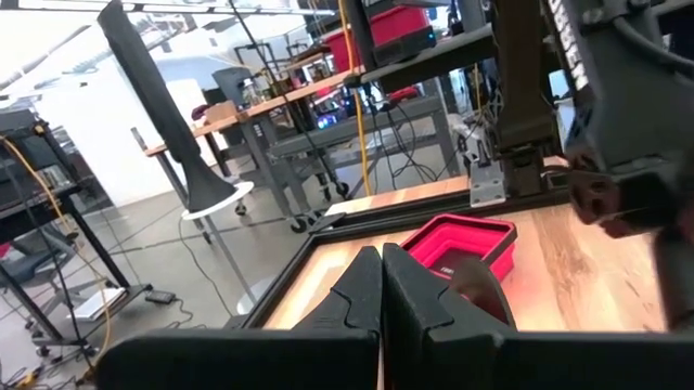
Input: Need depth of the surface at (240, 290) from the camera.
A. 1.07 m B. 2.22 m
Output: B
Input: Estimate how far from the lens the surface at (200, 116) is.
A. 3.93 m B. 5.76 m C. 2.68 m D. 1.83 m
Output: C
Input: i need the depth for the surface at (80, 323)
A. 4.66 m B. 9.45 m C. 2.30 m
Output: C
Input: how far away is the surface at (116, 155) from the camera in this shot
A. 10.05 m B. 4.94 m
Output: B
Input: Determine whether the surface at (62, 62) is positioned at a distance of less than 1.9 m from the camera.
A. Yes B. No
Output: B
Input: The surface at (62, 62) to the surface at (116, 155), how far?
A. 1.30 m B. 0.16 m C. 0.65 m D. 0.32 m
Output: A
